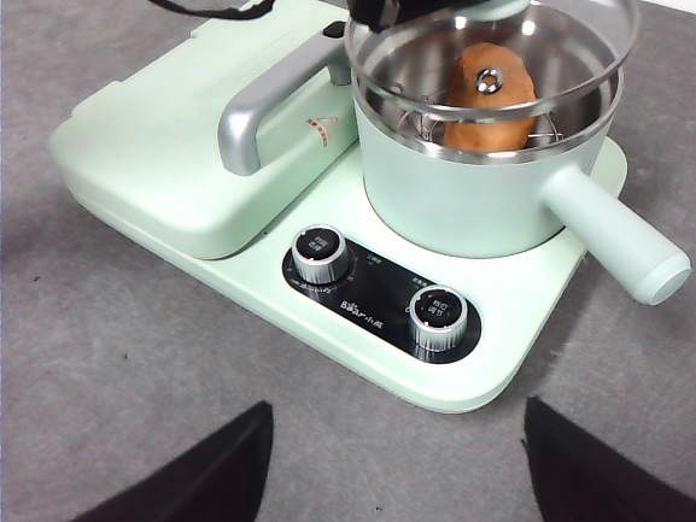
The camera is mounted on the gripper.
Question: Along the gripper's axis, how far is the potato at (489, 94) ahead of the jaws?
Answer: About 23 centimetres along the axis.

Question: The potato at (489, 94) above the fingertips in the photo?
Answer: Yes.

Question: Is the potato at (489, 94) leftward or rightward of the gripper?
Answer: right

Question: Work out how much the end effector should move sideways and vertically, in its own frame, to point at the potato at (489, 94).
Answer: It's 5 centimetres right and 6 centimetres up.

